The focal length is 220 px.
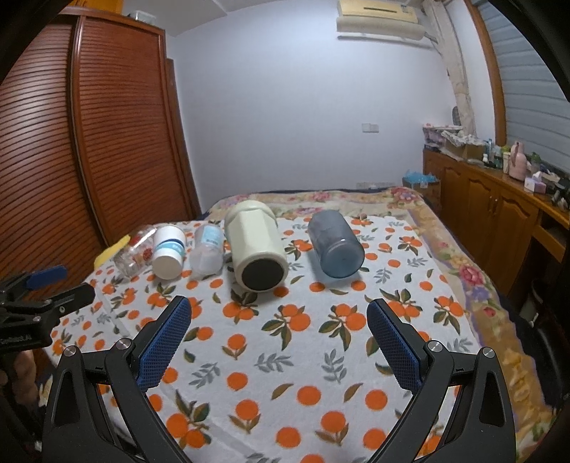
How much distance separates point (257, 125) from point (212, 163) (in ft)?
2.159

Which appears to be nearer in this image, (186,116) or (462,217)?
(462,217)

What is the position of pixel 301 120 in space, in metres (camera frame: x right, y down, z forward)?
(0.223, -1.127, 1.935)

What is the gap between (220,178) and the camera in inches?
92.81

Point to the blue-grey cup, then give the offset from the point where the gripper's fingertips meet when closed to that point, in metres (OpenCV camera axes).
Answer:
(335, 244), offset (0.071, -0.025, 0.146)

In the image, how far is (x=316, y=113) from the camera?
6.151ft

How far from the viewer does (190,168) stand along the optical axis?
223.0 centimetres

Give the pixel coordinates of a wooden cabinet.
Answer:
(499, 221)

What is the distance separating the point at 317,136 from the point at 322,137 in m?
0.053

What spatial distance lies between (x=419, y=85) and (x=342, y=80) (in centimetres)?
84.2

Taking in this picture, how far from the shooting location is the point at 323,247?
0.955ft

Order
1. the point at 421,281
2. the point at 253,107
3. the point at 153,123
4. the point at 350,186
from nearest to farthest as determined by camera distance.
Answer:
the point at 421,281, the point at 153,123, the point at 253,107, the point at 350,186

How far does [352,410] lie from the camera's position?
5.33 inches

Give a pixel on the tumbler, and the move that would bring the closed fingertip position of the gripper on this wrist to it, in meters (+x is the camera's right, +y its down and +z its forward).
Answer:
[257, 246], offset (-0.028, -0.024, 0.136)

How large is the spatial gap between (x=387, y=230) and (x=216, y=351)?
365 mm

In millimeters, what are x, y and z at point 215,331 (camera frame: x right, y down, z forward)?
(-75, 114, 235)

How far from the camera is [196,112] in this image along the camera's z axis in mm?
2011

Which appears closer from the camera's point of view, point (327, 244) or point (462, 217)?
point (327, 244)

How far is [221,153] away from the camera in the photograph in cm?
220.9

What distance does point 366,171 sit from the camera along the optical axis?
6.797 ft

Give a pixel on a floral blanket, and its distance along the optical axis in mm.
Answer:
(356, 198), 1316 mm
